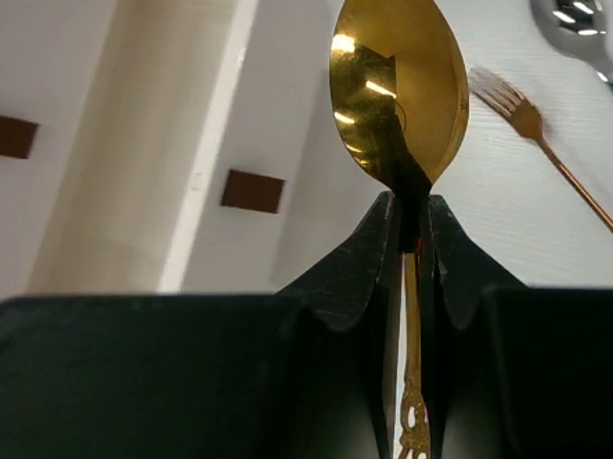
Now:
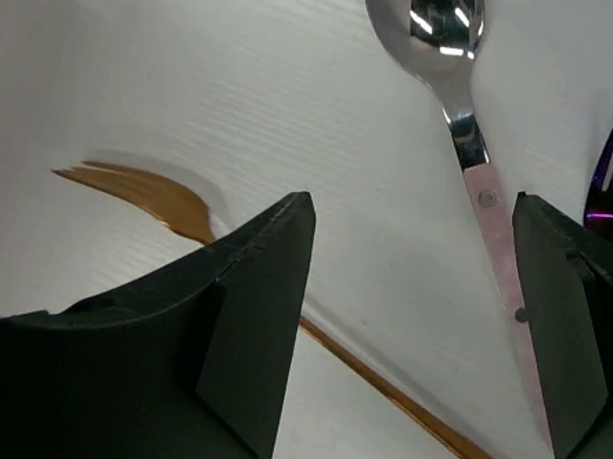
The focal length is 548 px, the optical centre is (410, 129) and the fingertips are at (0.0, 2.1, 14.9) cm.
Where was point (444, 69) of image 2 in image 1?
[586, 44]
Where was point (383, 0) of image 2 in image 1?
[541, 12]
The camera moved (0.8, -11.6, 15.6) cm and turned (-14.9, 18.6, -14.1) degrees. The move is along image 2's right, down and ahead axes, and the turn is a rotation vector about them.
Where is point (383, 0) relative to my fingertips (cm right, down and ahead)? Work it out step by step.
Same point in image 1: (541, 12)
Lens distortion: small
Corrected for the turn = (541, 12) rotated by (14.9, -18.6, 14.1) degrees = (409, -126)
Shift in y = -126 - 0 = -126 px
Pixels from centre = -126 - 129 = -255 px
Depth = (focal length · move down - pixels from centre · move ahead) / shift = (548 · (-11.6) - (-255) · 15.6) / (-126) = (-6356.8 - (-3978)) / (-126) = -2378.8 / (-126) = 18.9 cm
Right of the camera = (x - centre x) · depth / focal length = (383 - 410) · 18.9 / 548 = -0.9 cm
Down from the camera = (y - centre y) · depth / focal length = (0 - 129) · 18.9 / 548 = -4.4 cm
Offset = (right, down, depth) - fingertips = (-0.9, -4.4, 18.9) - (0.0, 2.1, 14.9) = (-0.9, -6.5, 4.0) cm
Would the fingertips close on that exact spot? no
